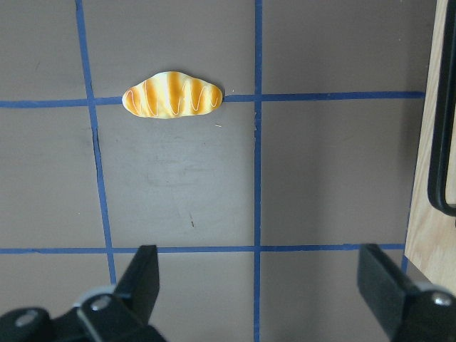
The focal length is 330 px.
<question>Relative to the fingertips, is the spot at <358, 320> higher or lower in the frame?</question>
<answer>Lower.</answer>
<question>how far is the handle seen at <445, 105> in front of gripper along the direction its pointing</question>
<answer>0.110 m.</answer>
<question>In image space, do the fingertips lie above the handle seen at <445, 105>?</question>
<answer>No.</answer>
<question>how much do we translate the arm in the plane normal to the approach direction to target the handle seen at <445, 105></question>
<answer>0.145 m to the right, 0.067 m up.</answer>
